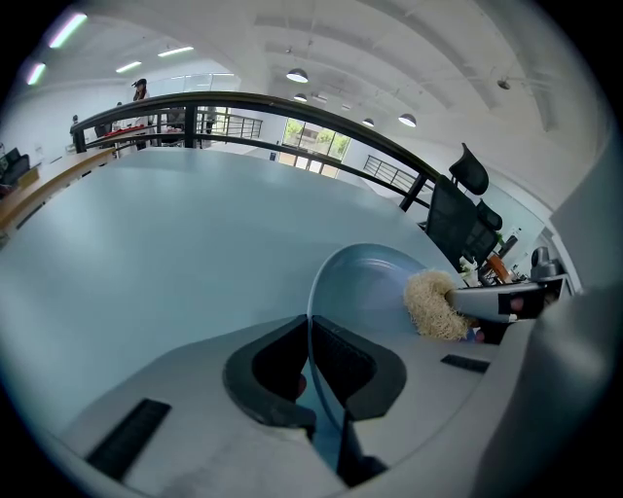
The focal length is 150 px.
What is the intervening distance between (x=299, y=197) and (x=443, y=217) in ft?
1.95

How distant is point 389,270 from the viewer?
0.19 meters

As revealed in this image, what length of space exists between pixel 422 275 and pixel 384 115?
24.122ft

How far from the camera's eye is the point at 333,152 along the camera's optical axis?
18.946ft

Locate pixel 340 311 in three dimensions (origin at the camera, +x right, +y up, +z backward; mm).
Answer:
(30, -70, -138)

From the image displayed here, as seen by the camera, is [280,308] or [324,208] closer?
[280,308]

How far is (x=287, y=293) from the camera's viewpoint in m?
0.14

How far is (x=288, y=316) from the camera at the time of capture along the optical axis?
12.1 cm

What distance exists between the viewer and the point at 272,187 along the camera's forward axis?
322 mm

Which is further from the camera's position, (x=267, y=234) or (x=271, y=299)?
(x=267, y=234)

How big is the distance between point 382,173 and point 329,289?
21.832ft

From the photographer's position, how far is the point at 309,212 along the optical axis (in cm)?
28.0

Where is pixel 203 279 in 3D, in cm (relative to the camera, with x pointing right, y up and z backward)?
(-10.2, -3.5, -12.0)

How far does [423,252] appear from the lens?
33.0cm

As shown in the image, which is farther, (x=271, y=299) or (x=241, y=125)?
(x=241, y=125)

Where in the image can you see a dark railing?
(242, 100)

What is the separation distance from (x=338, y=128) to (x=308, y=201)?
56.3 centimetres

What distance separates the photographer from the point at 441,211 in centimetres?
47.7
